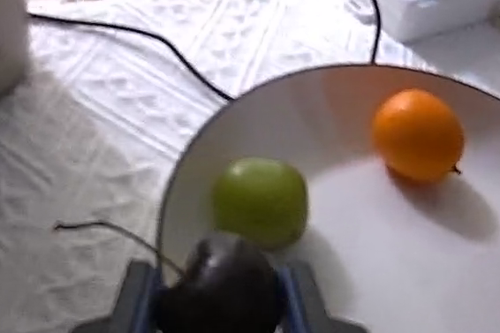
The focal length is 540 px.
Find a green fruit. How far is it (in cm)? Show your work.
Location: (259, 202)
Endpoints: (210, 194), (308, 211)
Size in pixels = sqrt((308 - 210)^2 + (211 - 194)^2) = 99 px
True size ≈ 3.2 cm
Depth = focal length * true size / size in pixels = 540 * 3.2 / 99 = 17.5 cm
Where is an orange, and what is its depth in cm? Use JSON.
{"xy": [418, 136], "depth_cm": 19.0}
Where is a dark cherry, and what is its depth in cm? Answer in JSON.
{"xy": [219, 310], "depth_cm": 10.7}
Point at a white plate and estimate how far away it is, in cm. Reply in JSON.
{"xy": [449, 326], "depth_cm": 16.3}
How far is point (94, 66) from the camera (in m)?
0.248
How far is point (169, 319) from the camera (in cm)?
11.0
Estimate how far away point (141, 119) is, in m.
0.227
